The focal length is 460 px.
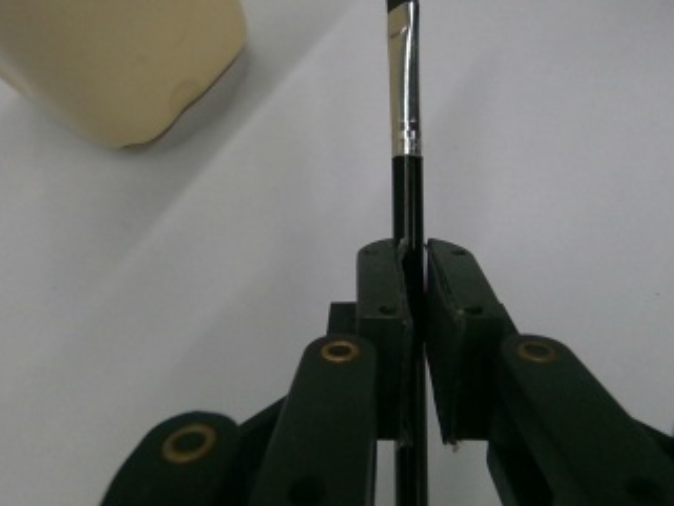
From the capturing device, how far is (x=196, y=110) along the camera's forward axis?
19.2 cm

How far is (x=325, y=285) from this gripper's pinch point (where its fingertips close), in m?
0.05

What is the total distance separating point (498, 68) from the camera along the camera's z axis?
0.18 metres

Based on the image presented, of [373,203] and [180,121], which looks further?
[180,121]

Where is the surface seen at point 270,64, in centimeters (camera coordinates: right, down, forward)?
(-2.8, -8.0, 19.7)

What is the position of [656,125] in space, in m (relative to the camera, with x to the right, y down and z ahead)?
(0.121, -0.049, 0.165)

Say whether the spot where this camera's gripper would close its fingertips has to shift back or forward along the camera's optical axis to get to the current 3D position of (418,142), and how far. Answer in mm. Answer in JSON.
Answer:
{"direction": "back", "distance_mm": 20}

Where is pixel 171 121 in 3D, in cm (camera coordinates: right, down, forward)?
(-6.4, -5.2, 18.3)

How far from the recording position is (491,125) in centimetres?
17.4

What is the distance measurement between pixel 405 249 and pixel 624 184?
11.6 centimetres

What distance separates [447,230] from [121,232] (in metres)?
0.12

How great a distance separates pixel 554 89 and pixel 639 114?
33 millimetres

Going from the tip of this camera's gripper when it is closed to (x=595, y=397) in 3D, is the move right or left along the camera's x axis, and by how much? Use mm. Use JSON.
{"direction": "right", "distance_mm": 18}

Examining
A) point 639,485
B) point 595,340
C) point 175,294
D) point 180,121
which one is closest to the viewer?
point 639,485

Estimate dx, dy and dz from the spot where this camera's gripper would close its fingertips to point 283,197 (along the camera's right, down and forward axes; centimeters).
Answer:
(-3.6, -2.8, 6.0)

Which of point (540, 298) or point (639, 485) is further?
point (540, 298)

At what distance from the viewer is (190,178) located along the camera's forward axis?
0.18 metres

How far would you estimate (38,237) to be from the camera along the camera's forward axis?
7.04 inches

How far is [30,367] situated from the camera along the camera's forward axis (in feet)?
0.53

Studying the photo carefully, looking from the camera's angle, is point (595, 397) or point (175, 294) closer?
point (595, 397)

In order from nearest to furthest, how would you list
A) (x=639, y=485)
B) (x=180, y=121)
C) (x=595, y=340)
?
(x=639, y=485) < (x=595, y=340) < (x=180, y=121)

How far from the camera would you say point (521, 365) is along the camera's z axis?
2.57 inches

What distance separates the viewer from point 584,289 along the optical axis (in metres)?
0.15

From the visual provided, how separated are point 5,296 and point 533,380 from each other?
183mm

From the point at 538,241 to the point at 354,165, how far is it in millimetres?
72

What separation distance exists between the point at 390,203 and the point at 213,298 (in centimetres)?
7.1

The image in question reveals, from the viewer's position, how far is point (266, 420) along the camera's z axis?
0.07m
